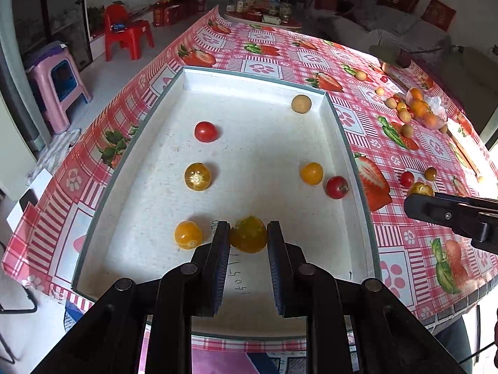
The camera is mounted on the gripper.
Going by the photo, to move the orange-yellow tomato @ (187, 235) to where the orange tomato @ (312, 173) is, would you go right or left?

right

Is it left or right that the shallow white tray @ (338, 128) needs to move in order to be horizontally centred in the image?

left

In the wrist camera image, does the red tomato @ (206, 132) need to be moved right or left to be at the orange tomato @ (312, 173)?

right

depth check: moving the yellow tomato @ (197, 176) to the yellow-green tomato @ (248, 235), does it go closer to the camera or farther from it?

closer

Is the red tomato @ (206, 132) broader than 1cm? Write 1 for yes and 0 for no.

1

To end up at the orange-yellow tomato @ (187, 235), does the red tomato @ (206, 132) have to move farther from the camera or closer to it?

closer

Does the orange tomato @ (312, 173) come in wider than 1cm? Write 1 for yes and 0 for no.

1

